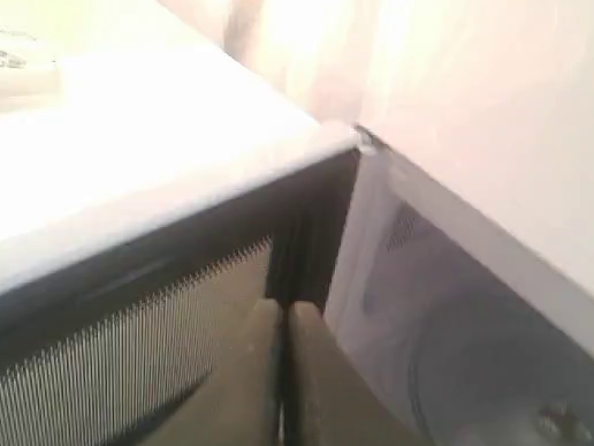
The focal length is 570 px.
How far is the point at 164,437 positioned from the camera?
7.0cm

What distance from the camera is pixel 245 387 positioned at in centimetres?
8.3

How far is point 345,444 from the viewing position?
0.07 m

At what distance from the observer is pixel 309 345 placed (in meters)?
0.10

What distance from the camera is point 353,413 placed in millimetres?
78

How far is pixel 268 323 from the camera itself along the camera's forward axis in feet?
0.34

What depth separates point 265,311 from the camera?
11.1cm

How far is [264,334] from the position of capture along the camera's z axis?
0.327 feet

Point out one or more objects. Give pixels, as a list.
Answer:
- glass turntable [545, 425]
